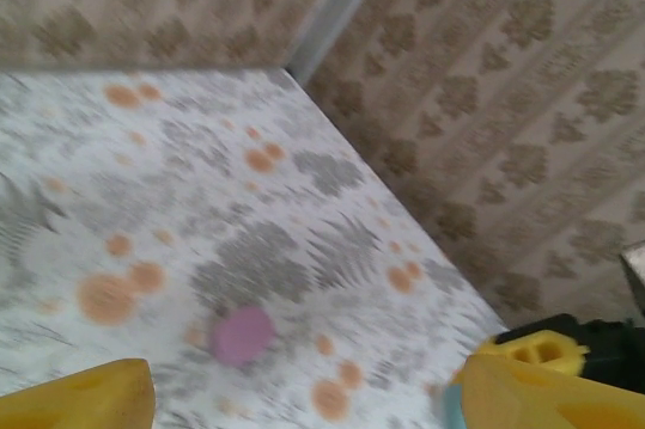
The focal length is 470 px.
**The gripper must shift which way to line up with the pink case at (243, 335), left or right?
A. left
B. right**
A

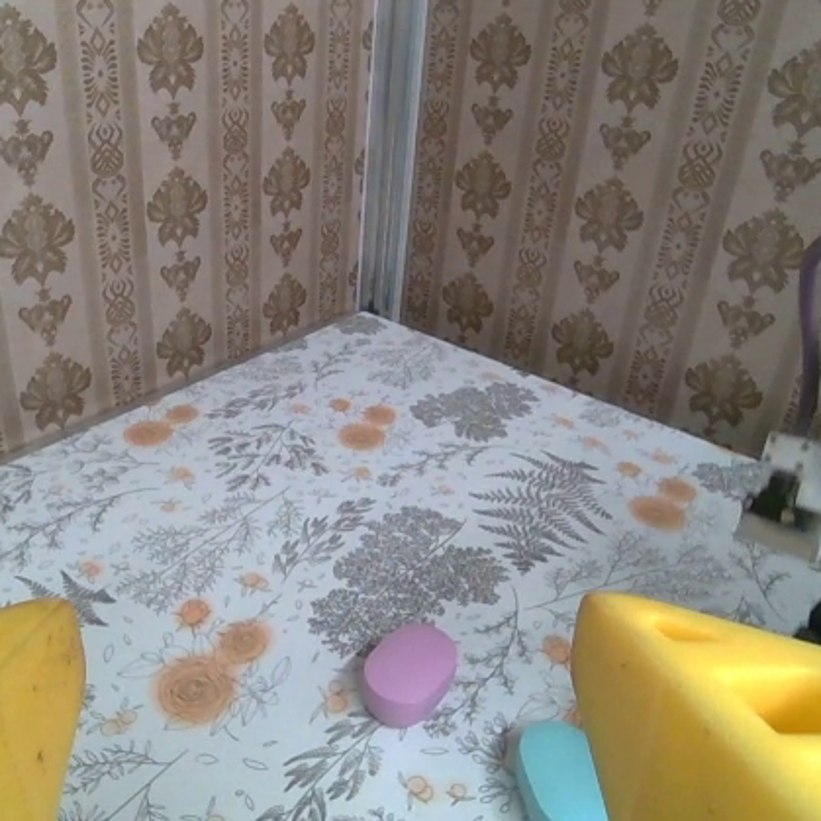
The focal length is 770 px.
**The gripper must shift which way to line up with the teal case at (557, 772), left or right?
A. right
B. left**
A

